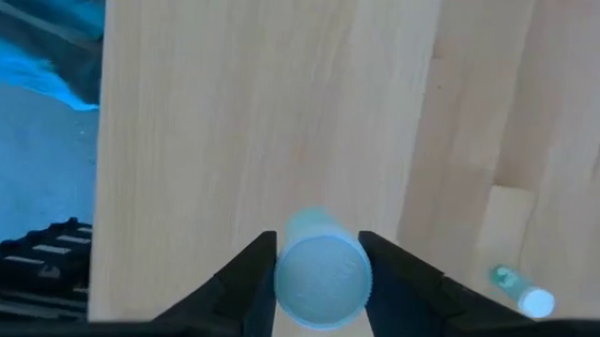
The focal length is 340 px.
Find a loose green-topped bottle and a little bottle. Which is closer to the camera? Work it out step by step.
Loose green-topped bottle: pixel (520, 294), depth ≈ 32.2 cm
Little bottle: pixel (322, 276), depth ≈ 8.2 cm
Compare the depths: 8.2 < 32.2
Closer: little bottle
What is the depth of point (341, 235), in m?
0.082
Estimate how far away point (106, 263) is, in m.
0.223
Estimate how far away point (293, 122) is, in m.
0.203
